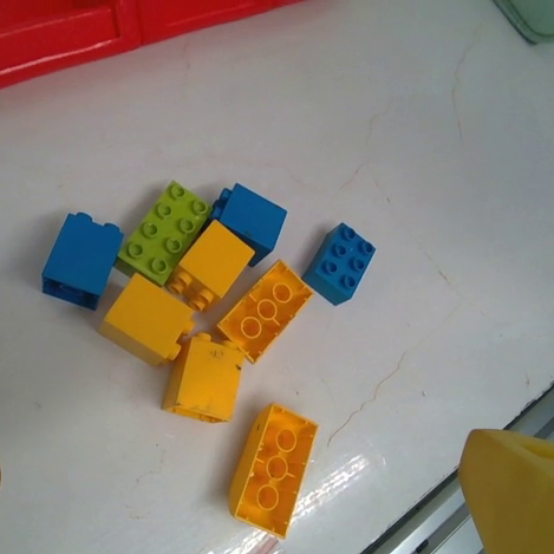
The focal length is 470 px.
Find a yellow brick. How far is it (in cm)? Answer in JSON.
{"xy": [268, 478], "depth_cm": 25.2}
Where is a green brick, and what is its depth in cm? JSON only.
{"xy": [163, 236], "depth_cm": 27.7}
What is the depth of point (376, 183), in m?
0.38
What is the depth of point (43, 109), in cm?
29.7
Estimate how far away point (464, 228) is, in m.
0.40
